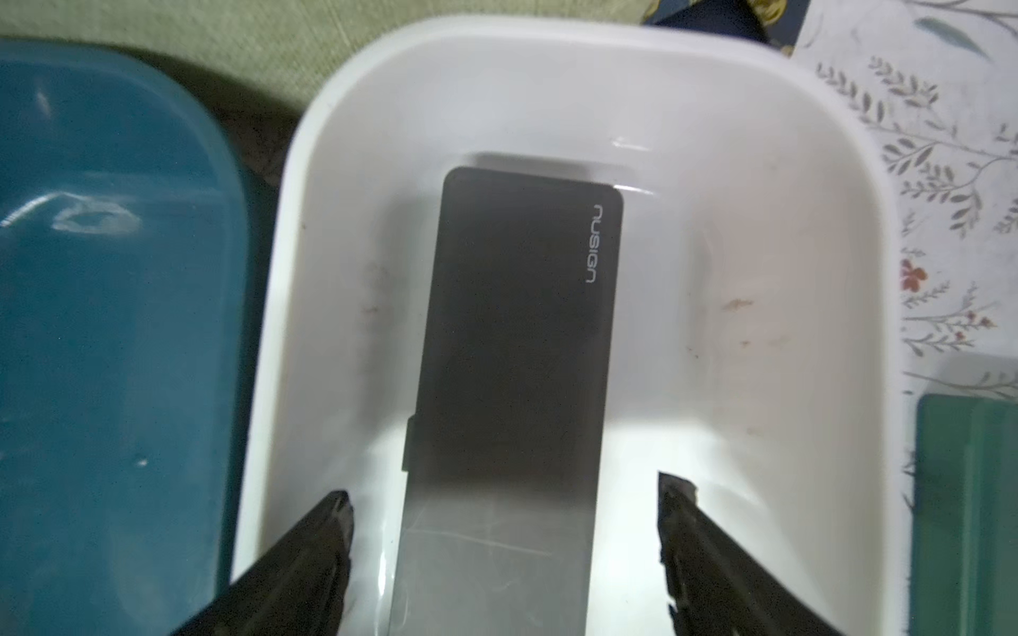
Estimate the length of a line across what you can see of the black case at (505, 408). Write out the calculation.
Physical span ≈ 6.8 cm
Edges: (416, 400), (603, 417)
Span in pixels = √((603 - 416)² + (417 - 400)²) = 188 px
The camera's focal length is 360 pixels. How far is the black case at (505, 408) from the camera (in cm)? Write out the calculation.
Distance = focal length × physical span / span in pixels = 360 × 6.8 / 188 = 13.0 cm
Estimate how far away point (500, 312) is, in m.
0.129
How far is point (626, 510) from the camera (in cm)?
15.0
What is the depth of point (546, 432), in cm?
12.8
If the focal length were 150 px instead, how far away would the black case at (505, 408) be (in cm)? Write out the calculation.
Distance = focal length × physical span / span in pixels = 150 × 6.8 / 188 = 5.4 cm
